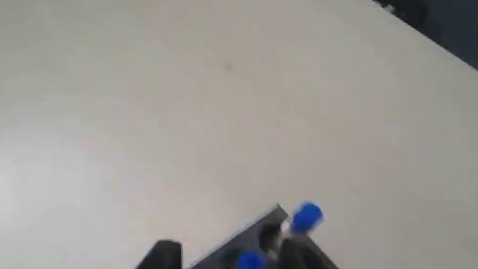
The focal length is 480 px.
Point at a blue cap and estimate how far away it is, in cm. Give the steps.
Pixel: (306, 219)
Edge pixels: (296, 211), (314, 227)
Apparent size = sqrt((314 - 296)^2 + (227 - 211)^2) = 24 px
Actual size: about 1.2 cm
Depth = focal length * actual size / apparent size = 480 * 1.2 / 24 = 24.0 cm
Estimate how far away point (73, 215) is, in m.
0.361
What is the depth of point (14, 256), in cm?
33.9
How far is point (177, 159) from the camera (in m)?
0.396
